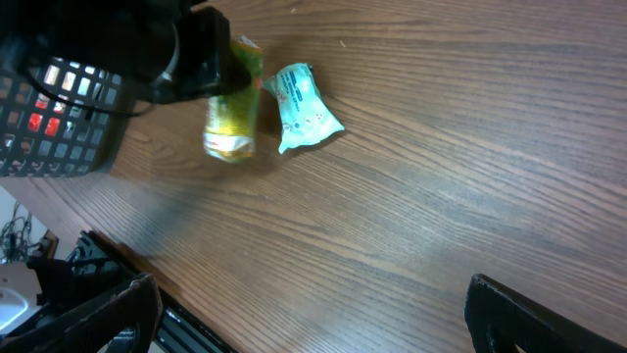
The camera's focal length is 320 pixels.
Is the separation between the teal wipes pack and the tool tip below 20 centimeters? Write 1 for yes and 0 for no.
0
